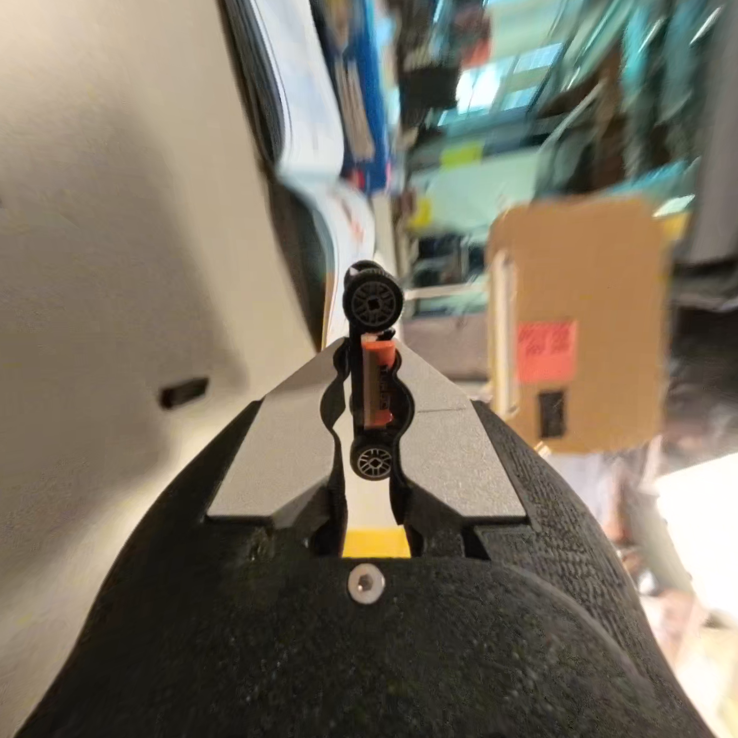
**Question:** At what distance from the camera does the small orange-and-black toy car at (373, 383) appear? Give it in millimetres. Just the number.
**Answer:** 113

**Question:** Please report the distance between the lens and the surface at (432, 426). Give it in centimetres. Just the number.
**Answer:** 8.6

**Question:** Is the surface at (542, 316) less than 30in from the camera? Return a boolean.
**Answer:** True

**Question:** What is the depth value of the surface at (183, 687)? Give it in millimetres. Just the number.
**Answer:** 40

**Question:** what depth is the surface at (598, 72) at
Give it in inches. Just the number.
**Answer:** 156.8

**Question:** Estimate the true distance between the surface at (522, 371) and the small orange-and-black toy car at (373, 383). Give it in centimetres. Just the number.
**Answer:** 36.6

